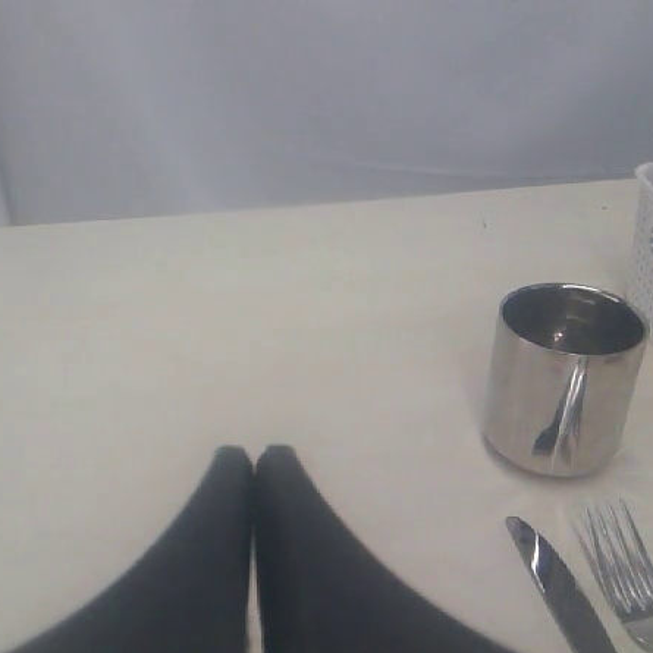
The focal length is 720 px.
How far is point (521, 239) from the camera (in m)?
0.61
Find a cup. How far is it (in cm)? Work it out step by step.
Position in the image: (552, 326)
Endpoints: (548, 475), (579, 285)
Span in pixels = √((579 − 548)² + (475 − 285)²) = 193 px
Real span ≈ 10.1 cm
Depth = focal length × real span / span in pixels = 720 × 10.1 / 193 = 37.7 cm
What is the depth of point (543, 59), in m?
0.74
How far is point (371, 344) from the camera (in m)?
0.49
